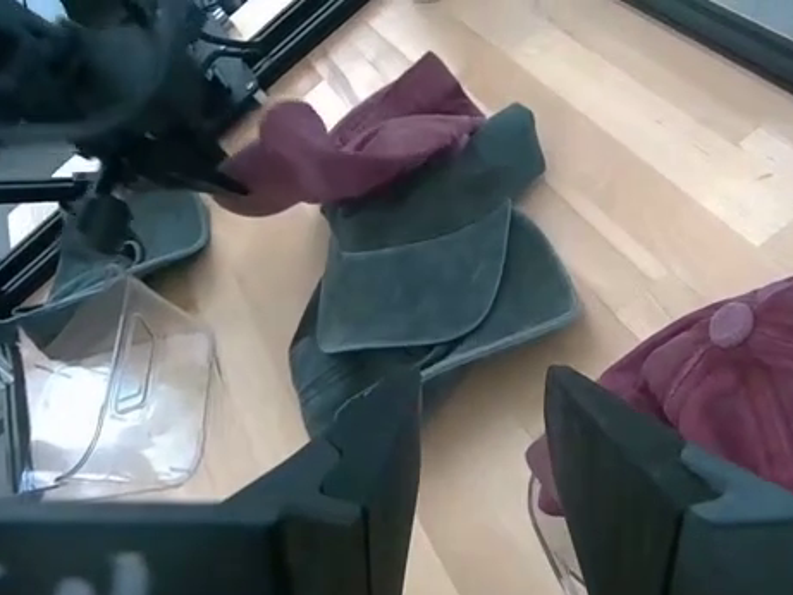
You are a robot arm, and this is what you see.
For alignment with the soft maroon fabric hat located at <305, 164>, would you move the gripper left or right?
left
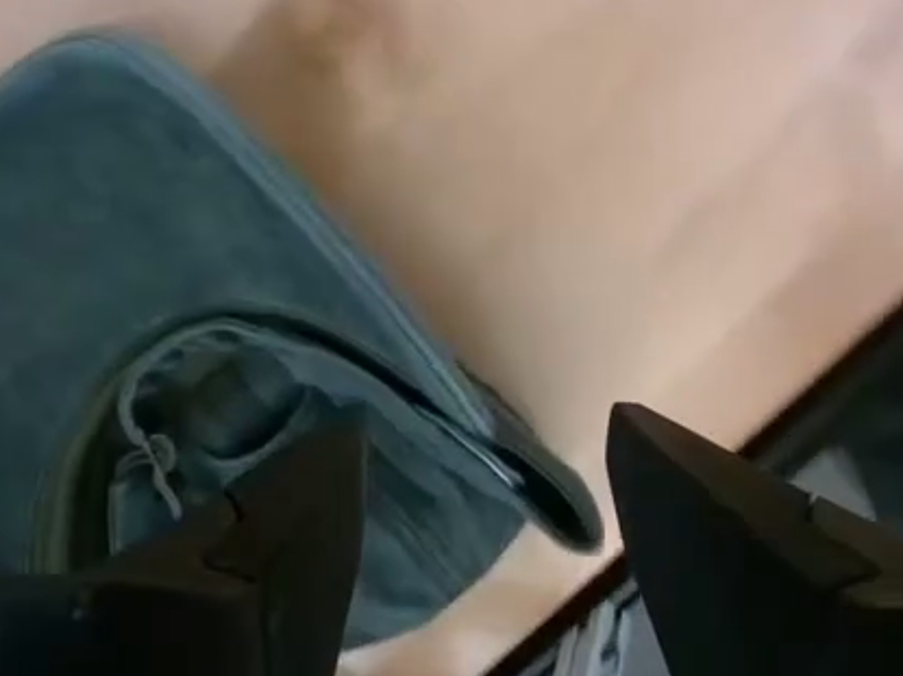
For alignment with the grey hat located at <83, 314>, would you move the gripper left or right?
left
